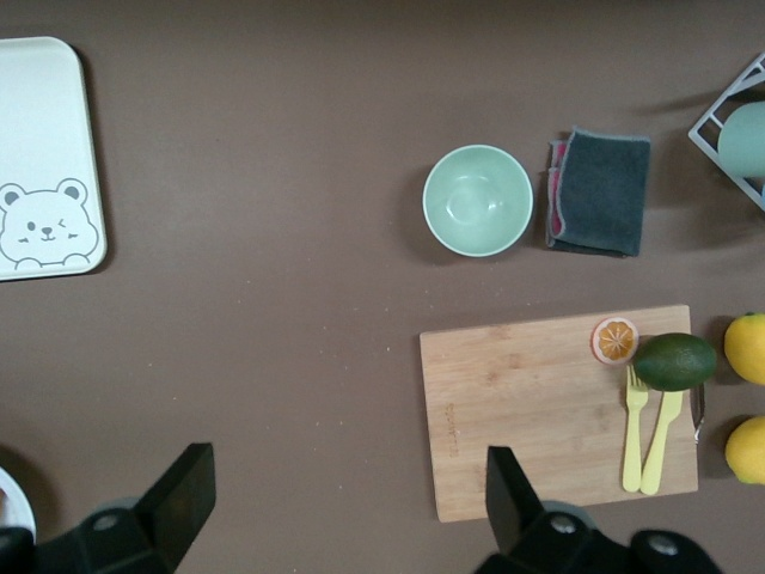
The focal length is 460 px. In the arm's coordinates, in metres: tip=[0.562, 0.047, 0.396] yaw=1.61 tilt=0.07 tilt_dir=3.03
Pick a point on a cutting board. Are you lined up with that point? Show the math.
Cutting board: pixel (524, 388)
Going straight down, the gripper lands at: (370, 322)
Gap right in the image ~ 0.186 m
Gap up in the image ~ -0.081 m
Image right, in the arm's axes = (cos(yaw), sin(yaw)) = (cos(1.61), sin(1.61)) = (-0.039, 0.999)
Image up, in the arm's axes = (-sin(yaw), cos(yaw)) = (-0.999, -0.039)
Move = gap right * image right + gap up * image up = 0.186 * (-0.039, 0.999) + (-0.081) * (-0.999, -0.039) = (0.074, 0.189) m
Target = tip + move = (0.562, 0.047) + (0.074, 0.189) = (0.636, 0.236) m
Distance to move = sqrt(0.074**2 + 0.189**2) = 0.203 m
Lined up (within 0.02 m)? 0.203 >= 0.02, so no
